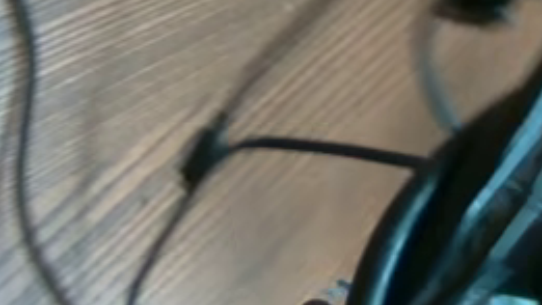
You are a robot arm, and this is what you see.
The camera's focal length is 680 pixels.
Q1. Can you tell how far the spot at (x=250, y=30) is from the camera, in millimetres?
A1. 441 mm.

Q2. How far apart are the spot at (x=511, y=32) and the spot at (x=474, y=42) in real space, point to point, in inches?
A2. 2.5 in.

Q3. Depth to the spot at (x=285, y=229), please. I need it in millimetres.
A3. 462 mm.

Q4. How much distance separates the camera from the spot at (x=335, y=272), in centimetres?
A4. 49.1 cm.

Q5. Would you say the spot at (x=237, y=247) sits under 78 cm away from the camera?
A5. Yes.

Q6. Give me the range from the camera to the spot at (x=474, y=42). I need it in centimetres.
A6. 58.0 cm.

